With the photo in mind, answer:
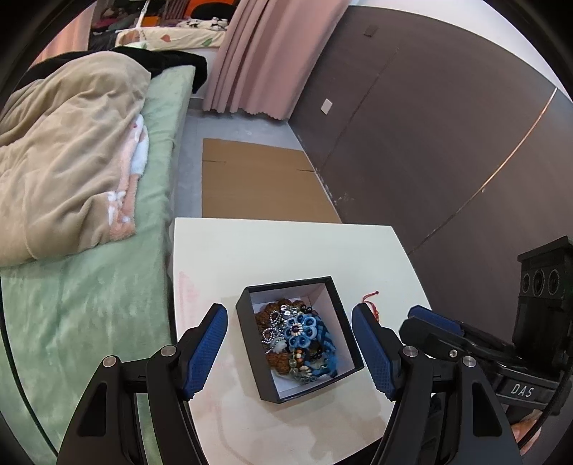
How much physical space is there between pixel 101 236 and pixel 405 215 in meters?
0.918

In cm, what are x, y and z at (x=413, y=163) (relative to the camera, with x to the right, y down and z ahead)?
(49.2, -33.6, 72.2)

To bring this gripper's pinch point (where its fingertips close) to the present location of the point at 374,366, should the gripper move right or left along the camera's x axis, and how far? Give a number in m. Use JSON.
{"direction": "right", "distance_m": 0.036}

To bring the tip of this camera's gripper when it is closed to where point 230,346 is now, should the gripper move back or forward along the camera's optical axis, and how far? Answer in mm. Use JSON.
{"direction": "forward", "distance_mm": 89}

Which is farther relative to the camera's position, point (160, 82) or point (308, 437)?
point (160, 82)

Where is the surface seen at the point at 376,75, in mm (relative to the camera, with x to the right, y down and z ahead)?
(441, -872, 785)

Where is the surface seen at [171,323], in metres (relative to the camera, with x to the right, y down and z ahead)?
(-0.137, 0.088, 0.223)

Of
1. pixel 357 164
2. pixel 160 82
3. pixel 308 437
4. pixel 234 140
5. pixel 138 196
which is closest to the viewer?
pixel 308 437

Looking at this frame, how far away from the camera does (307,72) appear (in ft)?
3.915

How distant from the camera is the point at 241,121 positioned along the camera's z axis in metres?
1.398

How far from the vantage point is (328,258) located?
0.346 meters

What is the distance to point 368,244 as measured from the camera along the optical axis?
0.404 metres

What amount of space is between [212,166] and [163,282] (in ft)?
3.074

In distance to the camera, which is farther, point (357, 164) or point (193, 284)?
point (357, 164)

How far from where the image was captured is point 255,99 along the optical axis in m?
1.308

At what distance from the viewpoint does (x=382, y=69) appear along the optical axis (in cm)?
74.4

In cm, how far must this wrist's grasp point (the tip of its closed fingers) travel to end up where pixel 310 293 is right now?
14.7

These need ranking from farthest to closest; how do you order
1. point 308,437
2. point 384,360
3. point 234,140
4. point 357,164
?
point 234,140 > point 357,164 > point 308,437 > point 384,360

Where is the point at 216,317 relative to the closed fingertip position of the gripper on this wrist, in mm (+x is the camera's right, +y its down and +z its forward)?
(-34, -2, -32)

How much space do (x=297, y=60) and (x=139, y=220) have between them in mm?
1501

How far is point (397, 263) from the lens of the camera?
0.405 metres

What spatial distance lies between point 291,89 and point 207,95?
1.919 ft

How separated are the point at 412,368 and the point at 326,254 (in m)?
0.290

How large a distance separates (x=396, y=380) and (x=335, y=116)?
1354mm

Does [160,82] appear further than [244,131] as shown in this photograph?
No

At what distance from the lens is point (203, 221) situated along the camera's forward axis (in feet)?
0.972

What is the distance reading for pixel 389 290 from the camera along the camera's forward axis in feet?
1.175
